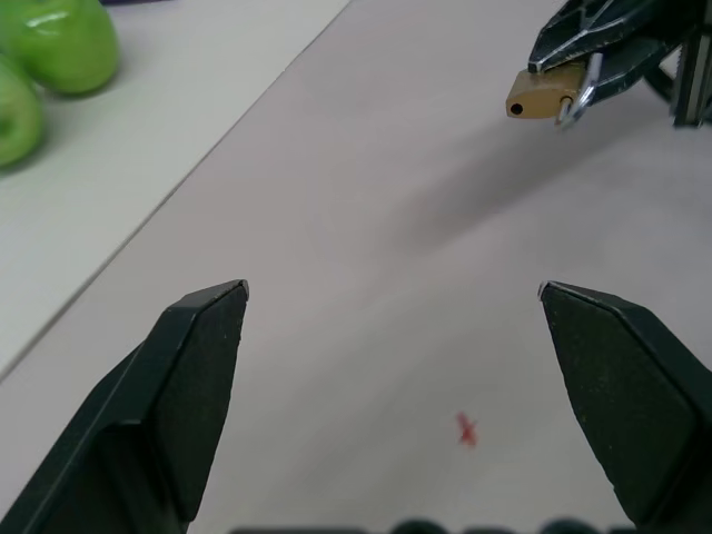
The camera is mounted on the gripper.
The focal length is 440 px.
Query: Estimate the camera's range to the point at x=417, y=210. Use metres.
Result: Around 0.247 metres.
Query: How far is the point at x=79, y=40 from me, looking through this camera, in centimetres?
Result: Estimated at 26.3 centimetres.
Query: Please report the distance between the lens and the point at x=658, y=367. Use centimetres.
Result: Looks like 6.6 centimetres.
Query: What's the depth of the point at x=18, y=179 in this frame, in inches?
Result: Roughly 10.0 inches from the viewpoint.
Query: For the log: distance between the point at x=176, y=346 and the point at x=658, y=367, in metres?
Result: The distance is about 0.073 metres.
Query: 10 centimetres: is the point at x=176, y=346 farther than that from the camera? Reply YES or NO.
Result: NO.
